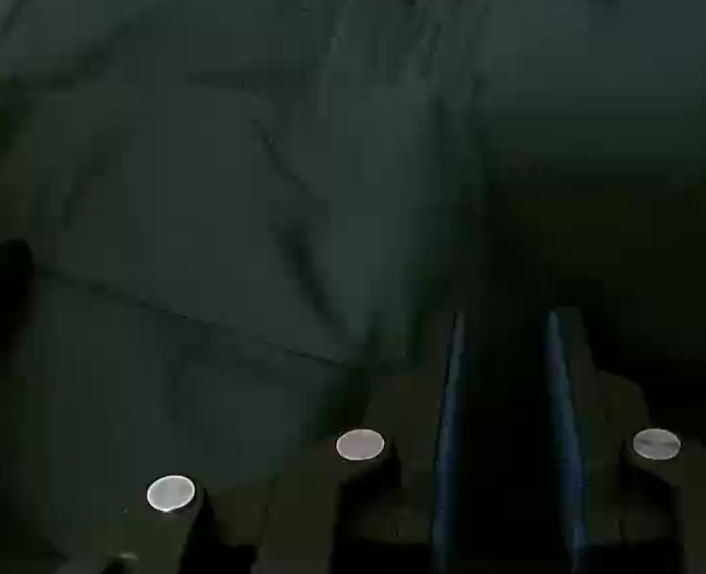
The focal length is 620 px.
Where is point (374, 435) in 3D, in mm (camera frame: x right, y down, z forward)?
(2, 21, 88)

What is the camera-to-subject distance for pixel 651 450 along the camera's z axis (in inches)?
3.00

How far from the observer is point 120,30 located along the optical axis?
0.741ft

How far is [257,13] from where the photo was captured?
0.23 metres

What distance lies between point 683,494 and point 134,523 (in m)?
0.07

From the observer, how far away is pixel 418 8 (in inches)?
8.22

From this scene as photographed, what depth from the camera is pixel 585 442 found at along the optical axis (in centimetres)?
8.1

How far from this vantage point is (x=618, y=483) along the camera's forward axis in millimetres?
75

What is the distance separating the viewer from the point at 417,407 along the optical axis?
95 millimetres

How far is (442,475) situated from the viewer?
82 millimetres

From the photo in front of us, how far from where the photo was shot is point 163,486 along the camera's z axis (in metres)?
0.08

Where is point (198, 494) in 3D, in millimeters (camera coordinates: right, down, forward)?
(-22, 29, 81)

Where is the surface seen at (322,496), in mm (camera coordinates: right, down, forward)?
(-5, 27, 77)
